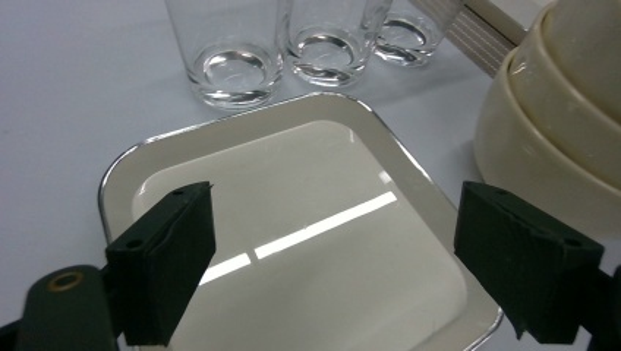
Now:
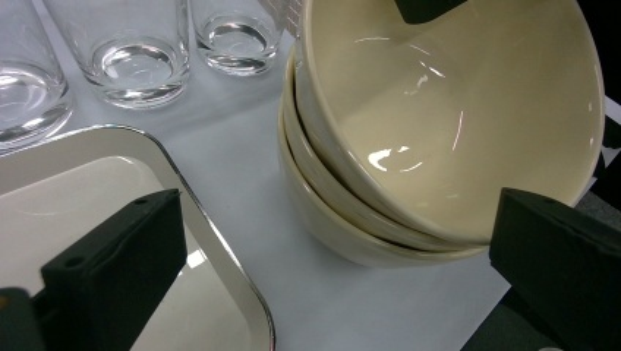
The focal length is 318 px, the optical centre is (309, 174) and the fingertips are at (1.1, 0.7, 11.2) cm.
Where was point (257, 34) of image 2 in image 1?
[417, 31]
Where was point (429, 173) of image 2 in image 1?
out of view
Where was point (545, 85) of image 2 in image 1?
out of view
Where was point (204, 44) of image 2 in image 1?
[378, 34]
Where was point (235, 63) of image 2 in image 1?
[393, 54]
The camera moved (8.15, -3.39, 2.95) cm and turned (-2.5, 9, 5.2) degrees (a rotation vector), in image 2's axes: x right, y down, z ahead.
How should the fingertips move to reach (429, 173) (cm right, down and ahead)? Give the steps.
Match in image 1: out of view, so can't triangulate
Depth: about 15.8 cm
Right of the camera = (x - centre x) * depth / focal length = (429 - 309) * 15.8 / 318 = 6.0 cm
Down from the camera = (y - centre y) * depth / focal length = (173 - 174) * 15.8 / 318 = 0.0 cm
From the fingertips = (right, down, depth) - fingertips = (6.0, 0.0, 15.8) - (1.1, 0.7, 11.2) = (4.9, -0.7, 4.6) cm
If I closed now, would that point be between the fingertips? no
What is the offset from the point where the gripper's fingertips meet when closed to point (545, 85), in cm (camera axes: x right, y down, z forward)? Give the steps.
Match in image 1: out of view, so can't triangulate
Depth: about 14.3 cm
Right of the camera: about 10.8 cm
Down from the camera: about -4.1 cm
From the fingertips = (right, down, depth) - fingertips = (10.8, -4.1, 14.3) - (1.1, 0.7, 11.2) = (9.7, -4.8, 3.1) cm
If I closed now, would that point be between the fingertips? no
